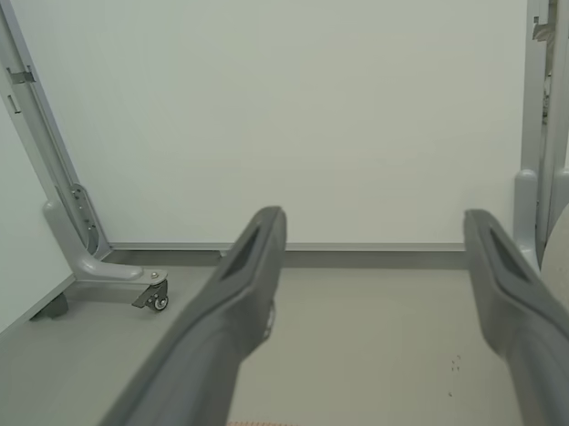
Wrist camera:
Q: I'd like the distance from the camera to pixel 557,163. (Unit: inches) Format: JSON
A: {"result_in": 28.4}
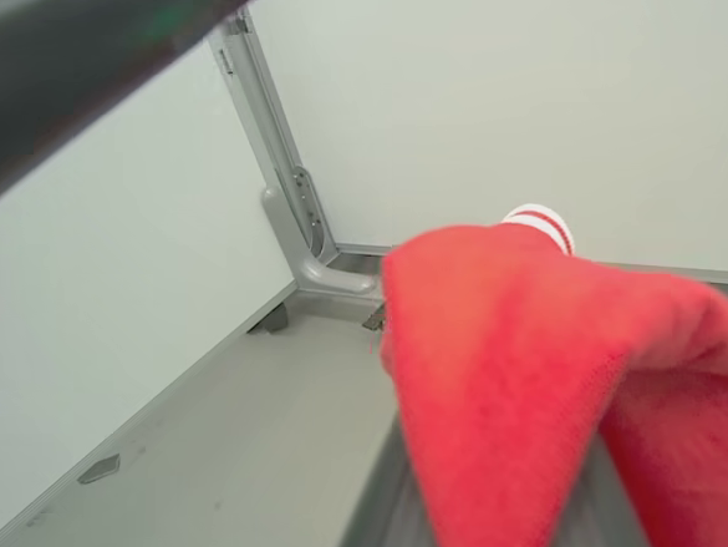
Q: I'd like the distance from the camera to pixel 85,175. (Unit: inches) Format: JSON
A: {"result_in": 31.6}
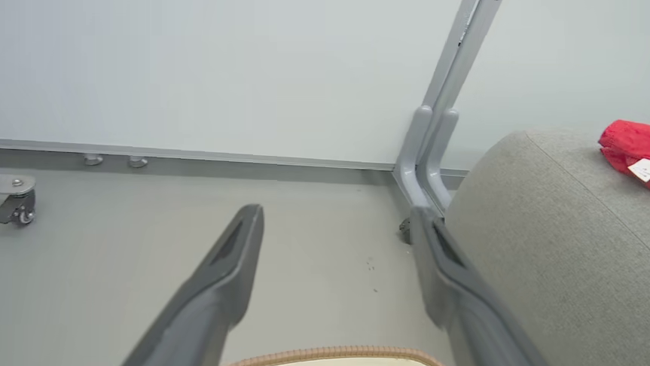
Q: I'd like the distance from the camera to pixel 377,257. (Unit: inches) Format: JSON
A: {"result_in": 29.0}
